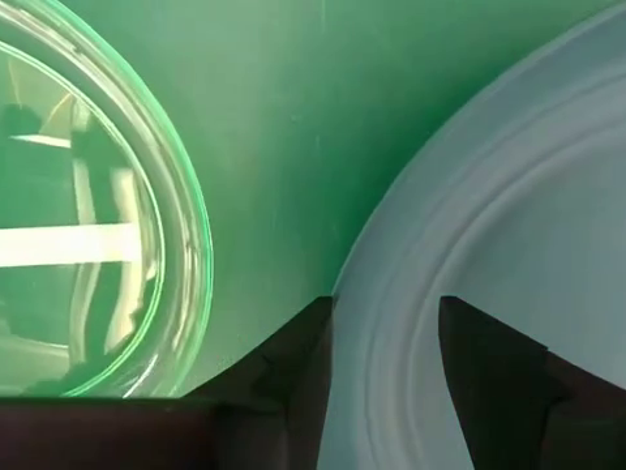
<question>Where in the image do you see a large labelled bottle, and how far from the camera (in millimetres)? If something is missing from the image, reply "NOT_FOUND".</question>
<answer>NOT_FOUND</answer>
<question>Point to a plate, then give the depth in millimetres. If something is missing from the image, reply "NOT_FOUND".</question>
<answer>(603,261), 141 millimetres</answer>
